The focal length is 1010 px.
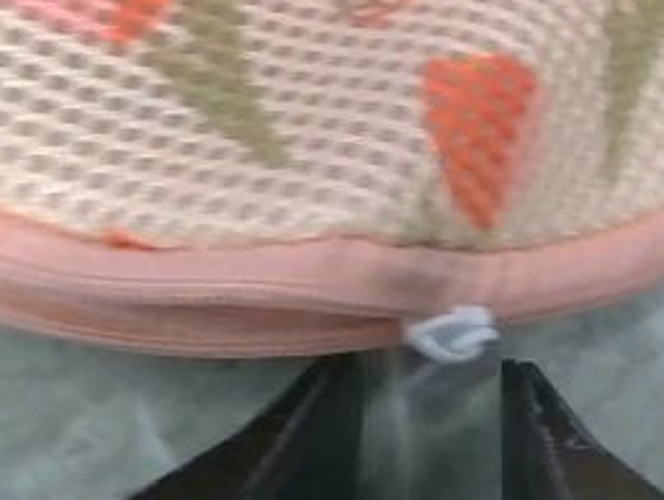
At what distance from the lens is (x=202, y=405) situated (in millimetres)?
150

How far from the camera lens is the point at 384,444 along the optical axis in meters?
0.155

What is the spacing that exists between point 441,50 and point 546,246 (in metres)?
0.027

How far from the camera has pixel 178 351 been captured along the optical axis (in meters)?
0.129

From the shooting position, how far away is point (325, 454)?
0.103 meters

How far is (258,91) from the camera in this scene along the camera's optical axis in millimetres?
118

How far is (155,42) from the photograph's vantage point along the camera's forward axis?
12.0cm

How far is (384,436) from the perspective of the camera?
15.5cm

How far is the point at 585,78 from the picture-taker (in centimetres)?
12.6

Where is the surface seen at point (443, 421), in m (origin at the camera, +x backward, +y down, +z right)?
(-0.158, 0.027, 0.018)

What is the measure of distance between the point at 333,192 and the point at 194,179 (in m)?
0.015

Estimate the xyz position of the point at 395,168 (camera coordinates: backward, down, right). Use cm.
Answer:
(-11.3, -0.9, 0.7)

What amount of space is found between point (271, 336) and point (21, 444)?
4.2cm

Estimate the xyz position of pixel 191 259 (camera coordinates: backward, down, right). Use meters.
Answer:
(-0.109, 0.001, -0.014)

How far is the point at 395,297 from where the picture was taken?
11.4 centimetres
